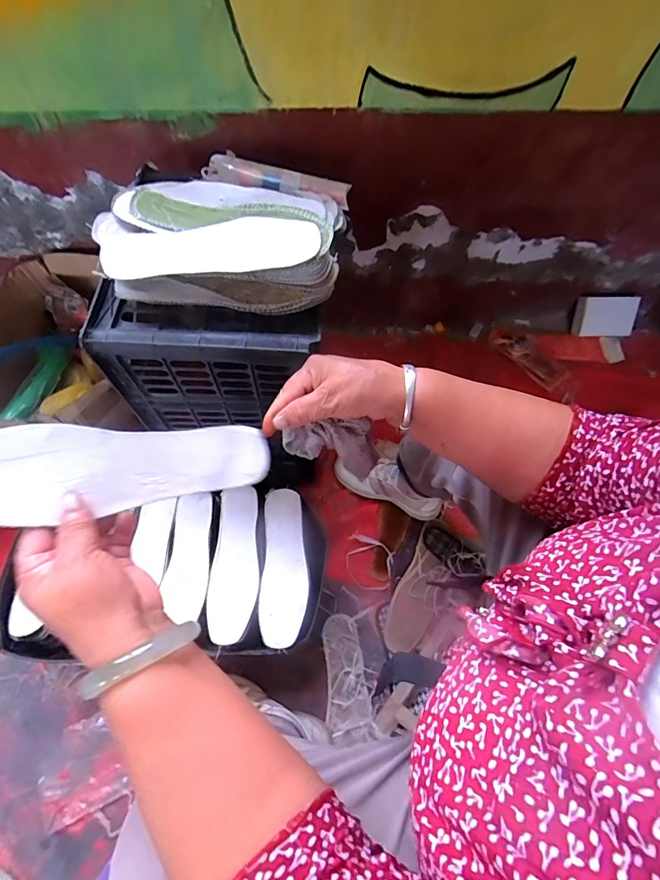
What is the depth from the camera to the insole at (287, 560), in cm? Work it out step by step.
Edges: (290, 489), (279, 650)
True size across the view ≈ 25.3 cm
Size in pixels = √((290 − 279)² + (650 − 489)²) = 161 px
Focal length ≈ 390 px
Depth = focal length × true size / size in pixels = 390 × 25.3 / 161 = 61.3 cm
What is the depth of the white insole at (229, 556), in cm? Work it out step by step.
Edges: (247, 486), (224, 646)
True size across the view ≈ 25.1 cm
Size in pixels = √((247 − 224)² + (646 − 486)²) = 162 px
Depth = focal length × true size / size in pixels = 390 × 25.1 / 162 = 60.4 cm
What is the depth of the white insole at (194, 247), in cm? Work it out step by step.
Edges: (99, 245), (320, 251)
True size across the view ≈ 24.3 cm
Size in pixels = √((320 − 99)² + (251 − 245)²) = 221 px
Depth = focal length × true size / size in pixels = 390 × 24.3 / 221 = 42.9 cm
